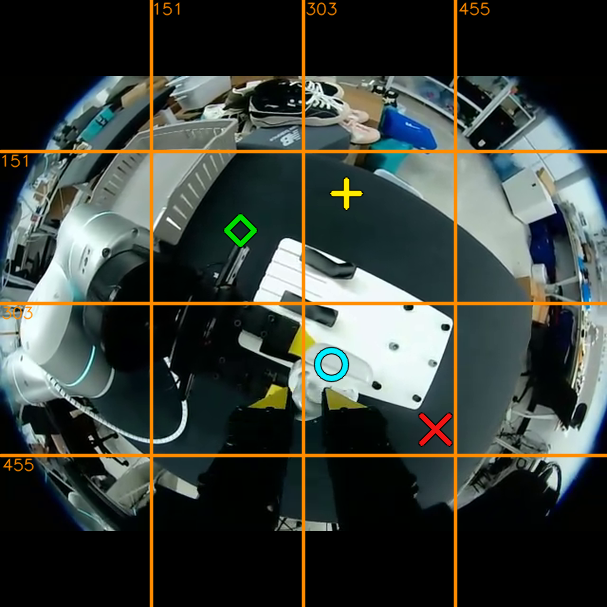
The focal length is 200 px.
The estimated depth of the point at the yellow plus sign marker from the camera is 274 millimetres.
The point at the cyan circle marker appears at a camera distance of 119 millimetres.
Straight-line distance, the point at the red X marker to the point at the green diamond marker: 483 millimetres.
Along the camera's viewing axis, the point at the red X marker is 273 millimetres out.
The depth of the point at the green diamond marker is 268 millimetres.
